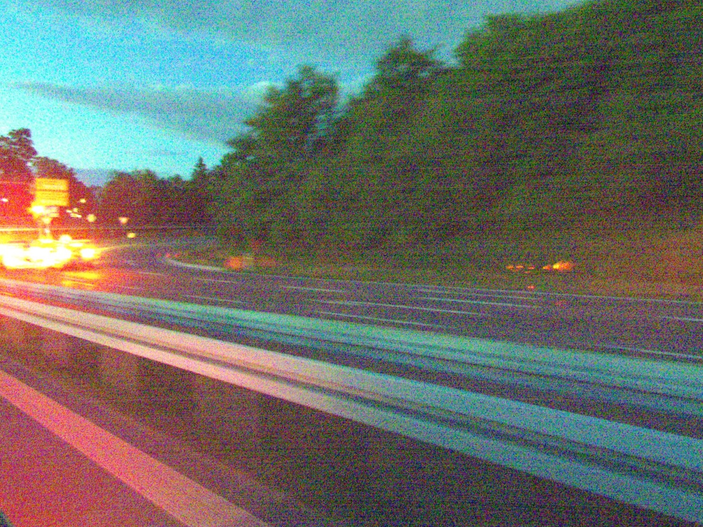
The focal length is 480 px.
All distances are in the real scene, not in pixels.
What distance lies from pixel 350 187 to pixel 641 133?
47.5 feet

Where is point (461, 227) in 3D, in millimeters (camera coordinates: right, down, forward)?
(5013, -1586, 21908)

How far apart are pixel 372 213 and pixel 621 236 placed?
1156cm

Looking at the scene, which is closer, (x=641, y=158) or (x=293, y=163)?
(x=641, y=158)

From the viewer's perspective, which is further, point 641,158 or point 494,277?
point 494,277

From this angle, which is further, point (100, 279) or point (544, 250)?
point (100, 279)

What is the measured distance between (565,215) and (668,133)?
4.55 metres

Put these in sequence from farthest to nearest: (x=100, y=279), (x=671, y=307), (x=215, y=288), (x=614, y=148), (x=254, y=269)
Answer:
(x=254, y=269) → (x=100, y=279) → (x=614, y=148) → (x=215, y=288) → (x=671, y=307)

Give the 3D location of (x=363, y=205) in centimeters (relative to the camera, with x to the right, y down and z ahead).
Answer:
(66, -328, 2802)

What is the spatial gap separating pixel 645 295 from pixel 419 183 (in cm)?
1504

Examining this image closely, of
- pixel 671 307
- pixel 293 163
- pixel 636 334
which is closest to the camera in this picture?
pixel 636 334

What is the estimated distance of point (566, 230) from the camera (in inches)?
793

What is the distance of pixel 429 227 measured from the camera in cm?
2355

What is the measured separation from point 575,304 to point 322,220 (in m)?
19.9

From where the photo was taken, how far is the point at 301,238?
32.2m

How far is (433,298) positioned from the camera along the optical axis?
13003mm

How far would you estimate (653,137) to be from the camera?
1861 cm

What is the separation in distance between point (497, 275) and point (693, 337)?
1257cm

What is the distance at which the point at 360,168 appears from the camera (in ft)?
87.7

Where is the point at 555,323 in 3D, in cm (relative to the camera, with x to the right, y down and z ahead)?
(358, 103, 848)

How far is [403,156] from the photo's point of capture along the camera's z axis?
2460cm

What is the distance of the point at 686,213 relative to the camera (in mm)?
17513

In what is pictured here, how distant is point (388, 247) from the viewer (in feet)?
84.6
